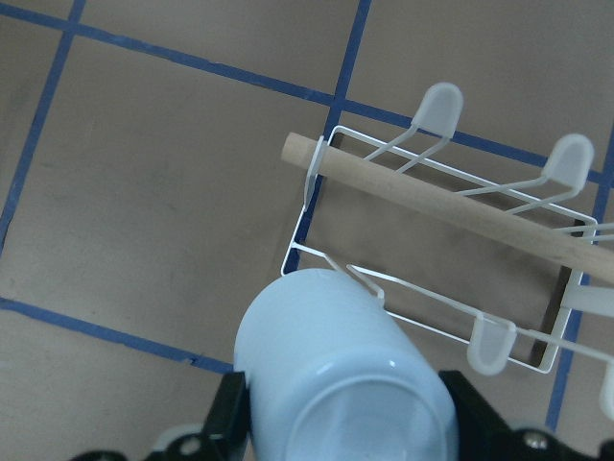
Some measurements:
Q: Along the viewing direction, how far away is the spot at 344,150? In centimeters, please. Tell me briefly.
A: The spot at 344,150 has a depth from the camera of 37.1 cm.
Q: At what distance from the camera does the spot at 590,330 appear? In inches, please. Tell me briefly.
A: Measured from the camera, the spot at 590,330 is 14.4 in away.
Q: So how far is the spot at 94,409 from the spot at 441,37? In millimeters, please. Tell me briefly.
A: The Euclidean distance from the spot at 94,409 to the spot at 441,37 measures 423 mm.
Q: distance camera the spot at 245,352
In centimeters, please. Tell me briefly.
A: The camera is separated from the spot at 245,352 by 16.0 cm.
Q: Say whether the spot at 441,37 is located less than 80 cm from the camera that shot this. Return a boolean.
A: true
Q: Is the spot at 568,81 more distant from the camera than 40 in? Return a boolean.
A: false
